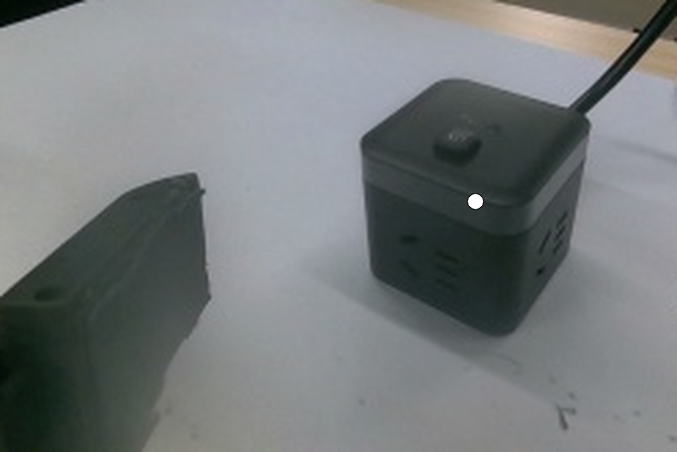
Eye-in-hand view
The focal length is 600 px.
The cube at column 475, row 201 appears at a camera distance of 16.8 cm.
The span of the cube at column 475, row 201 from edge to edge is 7.5 cm.
